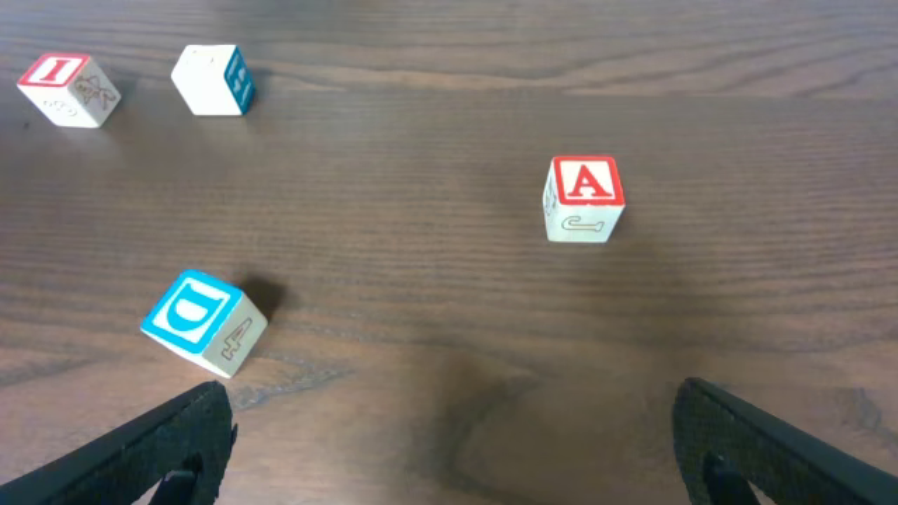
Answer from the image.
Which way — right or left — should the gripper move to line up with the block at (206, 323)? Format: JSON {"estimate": "left"}
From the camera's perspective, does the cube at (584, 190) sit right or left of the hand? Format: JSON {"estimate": "right"}
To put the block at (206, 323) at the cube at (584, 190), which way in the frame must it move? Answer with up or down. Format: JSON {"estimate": "up"}
